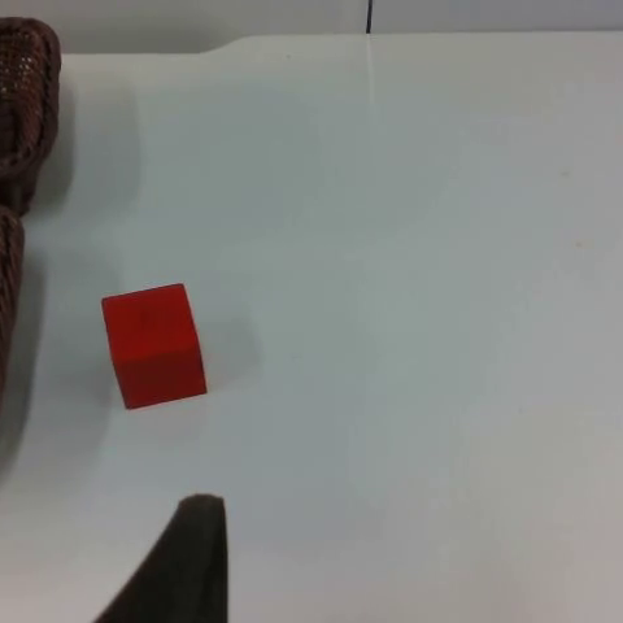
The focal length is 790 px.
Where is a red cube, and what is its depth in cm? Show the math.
Position in the image: (152, 345)
Edge pixels: (144, 291), (165, 403)
Size in pixels = sqrt((165 - 144)^2 + (403 - 291)^2) = 114 px
Physical size ≈ 6.7 cm
Distance = focal length * physical size / size in pixels = 790 * 6.7 / 114 = 46.4 cm
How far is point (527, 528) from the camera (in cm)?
41.1
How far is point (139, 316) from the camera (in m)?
0.45
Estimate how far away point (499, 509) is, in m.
0.42
